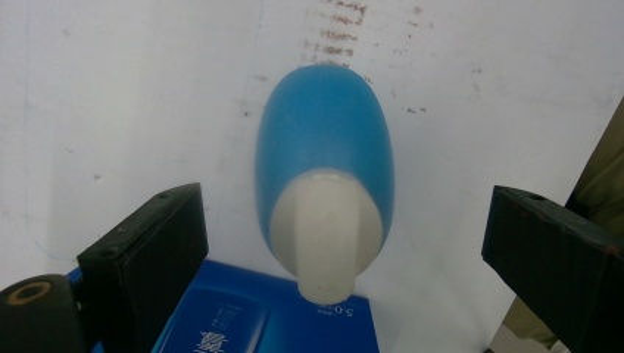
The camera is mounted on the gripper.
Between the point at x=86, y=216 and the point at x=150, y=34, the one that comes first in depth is the point at x=150, y=34.
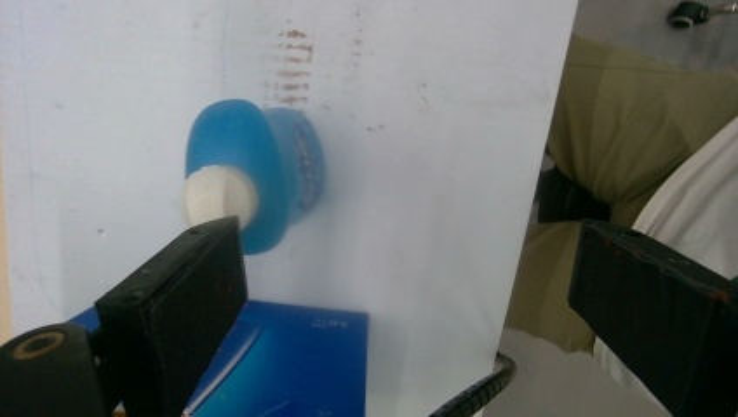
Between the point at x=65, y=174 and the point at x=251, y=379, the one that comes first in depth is the point at x=251, y=379.
